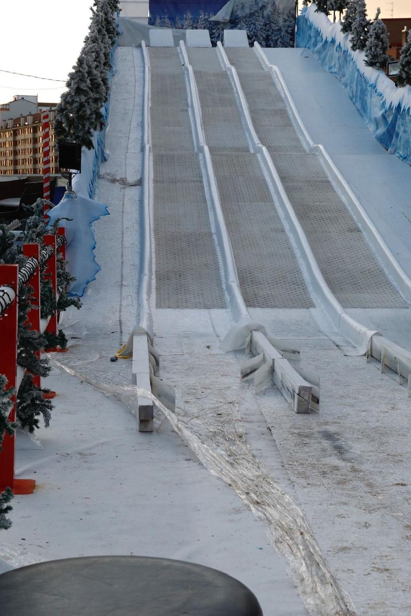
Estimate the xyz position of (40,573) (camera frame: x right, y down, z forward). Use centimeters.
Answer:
(-40, 65, 218)

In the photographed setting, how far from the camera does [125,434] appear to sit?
186 inches

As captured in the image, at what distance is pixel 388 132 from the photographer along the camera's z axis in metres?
17.1

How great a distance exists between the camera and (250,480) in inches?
163

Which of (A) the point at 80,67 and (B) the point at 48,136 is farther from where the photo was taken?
(A) the point at 80,67

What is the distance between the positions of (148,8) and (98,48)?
1399 centimetres

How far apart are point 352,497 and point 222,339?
4.75 m

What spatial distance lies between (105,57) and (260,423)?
55.6 ft

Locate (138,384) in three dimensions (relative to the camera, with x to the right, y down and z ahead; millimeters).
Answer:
(-425, 489, 5665)

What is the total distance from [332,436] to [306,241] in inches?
286

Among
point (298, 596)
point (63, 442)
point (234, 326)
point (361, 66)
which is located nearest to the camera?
point (298, 596)

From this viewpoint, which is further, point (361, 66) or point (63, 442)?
point (361, 66)

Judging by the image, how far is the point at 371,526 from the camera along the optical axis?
3562 millimetres

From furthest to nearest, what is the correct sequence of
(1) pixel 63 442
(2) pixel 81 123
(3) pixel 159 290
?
(2) pixel 81 123 → (3) pixel 159 290 → (1) pixel 63 442

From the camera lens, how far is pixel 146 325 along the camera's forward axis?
29.6ft

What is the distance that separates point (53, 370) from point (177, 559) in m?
4.06

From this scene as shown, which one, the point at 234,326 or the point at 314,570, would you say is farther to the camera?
the point at 234,326

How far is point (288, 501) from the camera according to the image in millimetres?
3876

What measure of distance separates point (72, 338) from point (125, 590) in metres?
6.80

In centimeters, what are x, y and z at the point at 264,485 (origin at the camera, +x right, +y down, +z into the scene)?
(27, 82, 409)

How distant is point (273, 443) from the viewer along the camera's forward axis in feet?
16.6

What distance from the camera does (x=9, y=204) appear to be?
13619mm

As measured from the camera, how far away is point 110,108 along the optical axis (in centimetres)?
1980
